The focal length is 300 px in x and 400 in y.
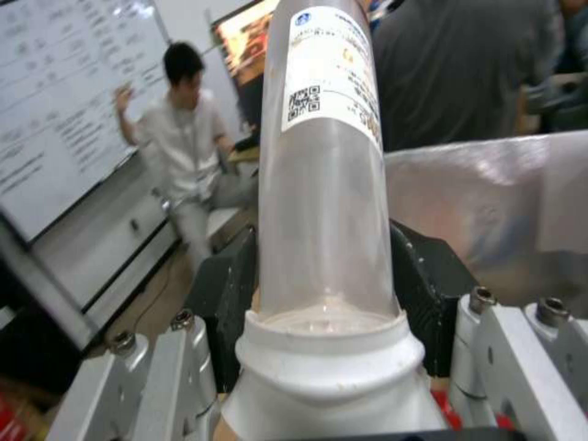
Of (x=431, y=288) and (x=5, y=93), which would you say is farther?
(x=5, y=93)

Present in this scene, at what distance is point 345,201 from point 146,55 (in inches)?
93.96

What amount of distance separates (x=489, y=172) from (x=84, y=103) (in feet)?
7.15

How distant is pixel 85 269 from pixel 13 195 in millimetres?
557

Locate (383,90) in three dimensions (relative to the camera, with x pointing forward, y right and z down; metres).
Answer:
(0.790, 0.241, -0.271)

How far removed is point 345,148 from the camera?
0.10m

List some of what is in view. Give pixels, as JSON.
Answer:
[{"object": "clear white-lidded plastic cup", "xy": [325, 202]}]

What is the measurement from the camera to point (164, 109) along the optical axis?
4.792 ft

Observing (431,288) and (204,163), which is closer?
(431,288)

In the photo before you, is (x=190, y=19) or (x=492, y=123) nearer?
(x=492, y=123)

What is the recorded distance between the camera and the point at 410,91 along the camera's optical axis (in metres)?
0.75

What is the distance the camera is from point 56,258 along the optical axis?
1895 mm

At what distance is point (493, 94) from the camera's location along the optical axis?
26.54 inches

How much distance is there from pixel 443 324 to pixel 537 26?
0.80m

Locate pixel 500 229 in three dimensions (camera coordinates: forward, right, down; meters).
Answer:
(0.314, 0.221, 0.003)

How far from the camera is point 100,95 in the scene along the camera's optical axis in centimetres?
185.8

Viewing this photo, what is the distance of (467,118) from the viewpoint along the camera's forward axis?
70.6cm

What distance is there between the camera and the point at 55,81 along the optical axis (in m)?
1.68
